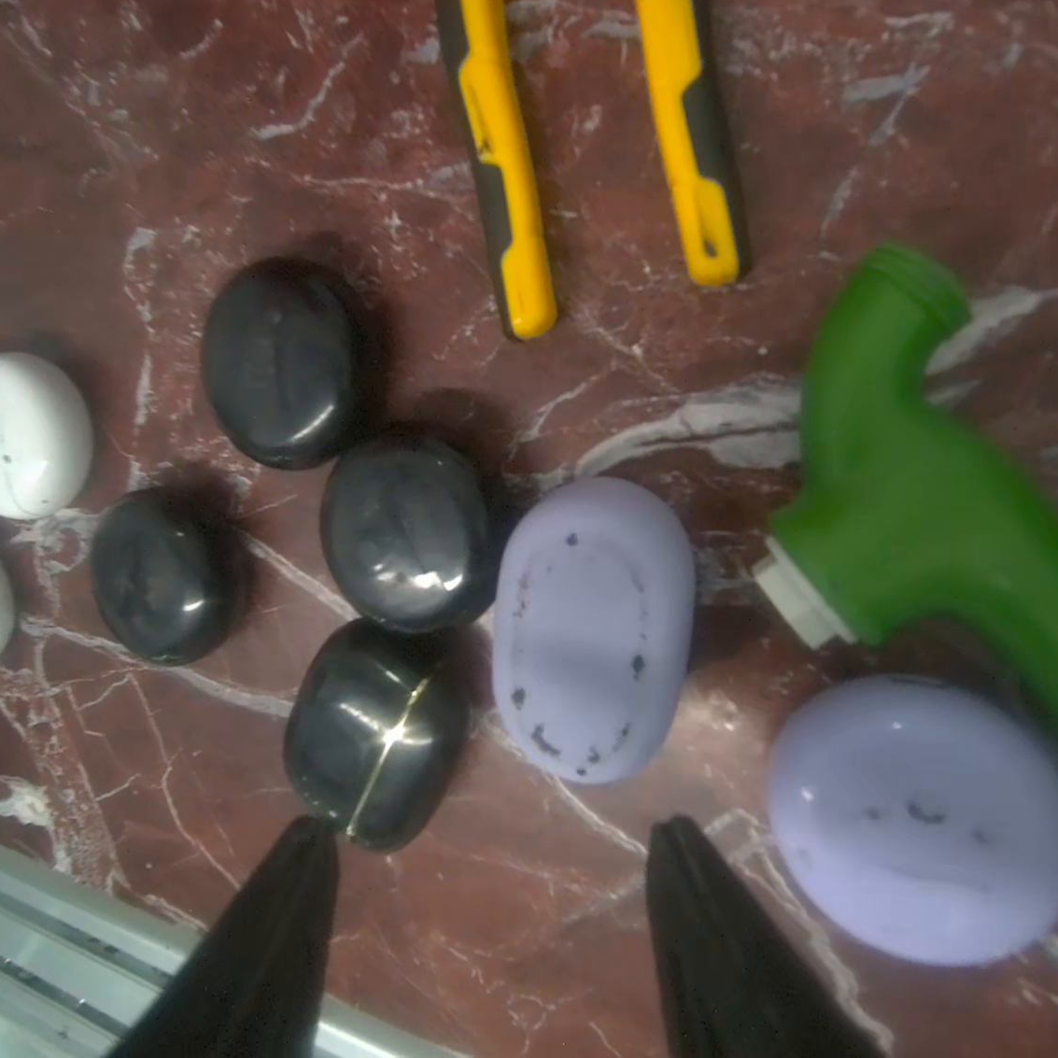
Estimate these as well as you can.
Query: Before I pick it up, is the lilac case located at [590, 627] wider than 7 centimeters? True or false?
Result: False.
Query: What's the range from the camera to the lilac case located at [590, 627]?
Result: 12.5 centimeters.
